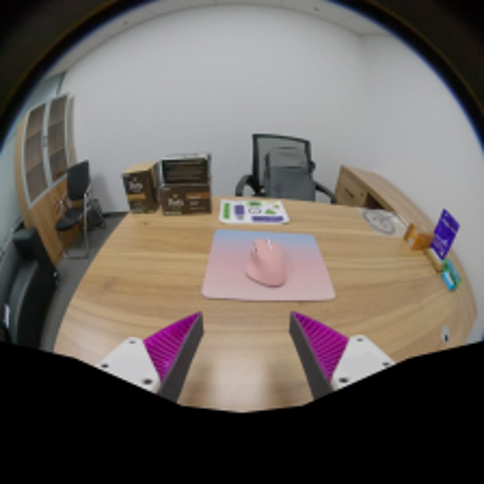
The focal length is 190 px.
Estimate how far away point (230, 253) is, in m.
0.42
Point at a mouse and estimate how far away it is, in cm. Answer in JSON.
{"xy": [266, 266], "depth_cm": 35.6}
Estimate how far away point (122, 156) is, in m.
1.47
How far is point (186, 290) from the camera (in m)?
0.34
